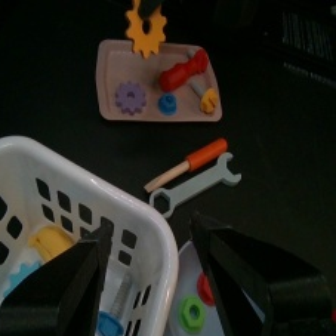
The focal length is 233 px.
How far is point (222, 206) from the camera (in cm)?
32.6
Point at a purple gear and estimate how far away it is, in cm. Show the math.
Location: (129, 98)
Endpoints: (114, 98), (145, 98)
Apparent size = 145 - 114 = 31 px
Actual size ≈ 4.9 cm
Depth = focal length · actual size / apparent size = 233 · 4.9 / 31 = 36.8 cm
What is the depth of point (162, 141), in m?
0.355
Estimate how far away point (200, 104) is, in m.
0.380
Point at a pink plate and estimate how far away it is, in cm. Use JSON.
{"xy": [114, 67], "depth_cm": 39.5}
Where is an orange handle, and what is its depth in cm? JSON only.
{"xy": [194, 166], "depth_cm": 33.0}
